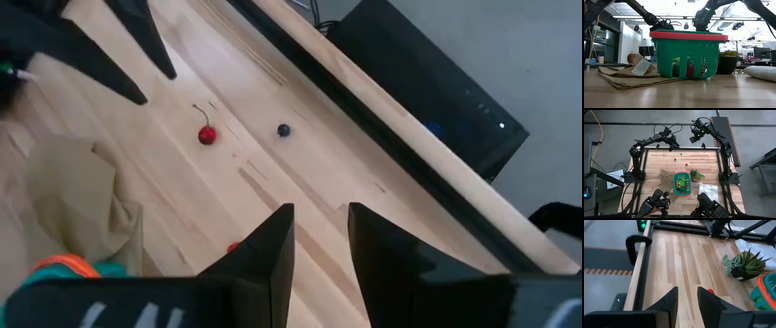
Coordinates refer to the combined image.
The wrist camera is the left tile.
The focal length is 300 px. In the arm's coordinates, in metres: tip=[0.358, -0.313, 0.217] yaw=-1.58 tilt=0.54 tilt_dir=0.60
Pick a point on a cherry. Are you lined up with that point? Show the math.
Cherry: at (206, 136)
Going straight down, the gripper lands at: (372, 198)
Gap right in the image ≈ -0.199 m
Gap up in the image ≈ 0.074 m
Image right, in the arm's axes = (cos(yaw), sin(yaw)) = (cos(-1.58), sin(-1.58)) = (-0.009, -1.000)
Image up, in the arm's axes = (-sin(yaw), cos(yaw)) = (1.000, -0.009)
Move = gap right × image right + gap up × image up = -0.199 × (-0.009, -1.000) + 0.074 × (1.000, -0.009) = (0.076, 0.198) m
New position = tip + move = (0.358, -0.313) + (0.076, 0.198) = (0.434, -0.115) m
Length of the move = √(0.076² + 0.198²) = 0.212 m
Lined up (within 0.02 m)? 0.212 ≥ 0.02, so no
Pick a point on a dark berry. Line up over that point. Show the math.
Dark berry: at (283, 129)
Going straight down, the gripper lands at: (372, 198)
Gap right in the image ≈ -0.098 m
Gap up in the image ≈ 0.077 m
Image right, in the arm's axes = (cos(yaw), sin(yaw)) = (cos(-1.58), sin(-1.58)) = (-0.009, -1.000)
Image up, in the arm's axes = (-sin(yaw), cos(yaw)) = (1.000, -0.009)
Move = gap right × image right + gap up × image up = -0.098 × (-0.009, -1.000) + 0.077 × (1.000, -0.009) = (0.078, 0.097) m
New position = tip + move = (0.358, -0.313) + (0.078, 0.097) = (0.436, -0.216) m
Length of the move = √(0.078² + 0.097²) = 0.124 m
Lined up before the move (within 0.02 m)? 0.124 ≥ 0.02, so no
